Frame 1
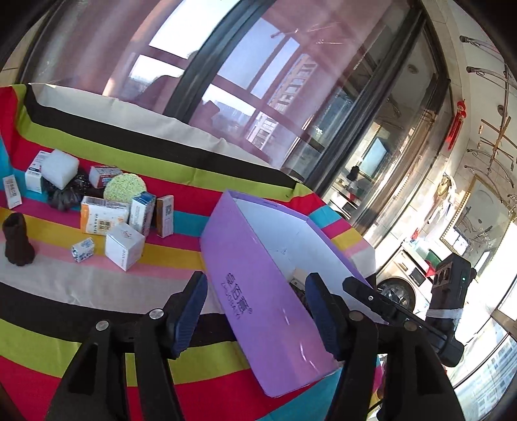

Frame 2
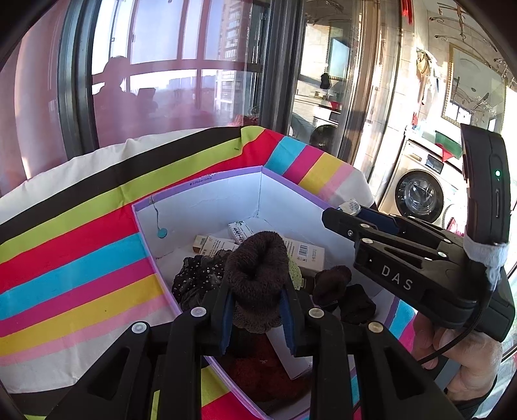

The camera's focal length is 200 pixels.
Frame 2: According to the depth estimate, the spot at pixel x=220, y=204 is 33.9 cm from the camera.
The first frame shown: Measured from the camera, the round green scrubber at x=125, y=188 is 26.3 cm away.
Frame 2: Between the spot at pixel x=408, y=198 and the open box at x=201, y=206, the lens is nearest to the open box at x=201, y=206.
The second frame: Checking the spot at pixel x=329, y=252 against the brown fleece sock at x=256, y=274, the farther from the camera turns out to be the spot at pixel x=329, y=252.
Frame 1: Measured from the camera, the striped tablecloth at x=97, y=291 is 16.3 cm away.
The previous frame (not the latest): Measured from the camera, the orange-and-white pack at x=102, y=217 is 20.7 cm away.
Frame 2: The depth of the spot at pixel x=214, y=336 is 6.8 cm.
